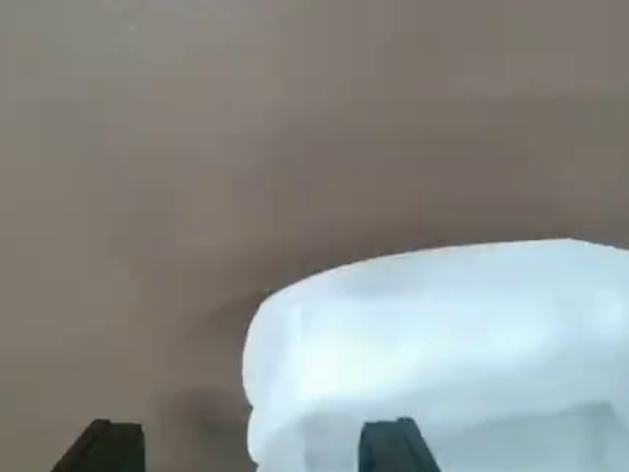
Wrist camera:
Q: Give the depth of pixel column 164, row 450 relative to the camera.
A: approximately 0.194 meters
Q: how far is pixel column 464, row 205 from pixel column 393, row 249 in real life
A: approximately 0.027 meters
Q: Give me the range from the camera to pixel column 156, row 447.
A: approximately 0.193 meters
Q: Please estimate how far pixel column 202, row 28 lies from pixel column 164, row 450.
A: approximately 0.146 meters
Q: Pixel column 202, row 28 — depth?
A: approximately 0.168 meters
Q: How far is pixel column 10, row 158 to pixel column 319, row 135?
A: approximately 0.100 meters
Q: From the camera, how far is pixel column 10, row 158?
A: approximately 0.173 meters
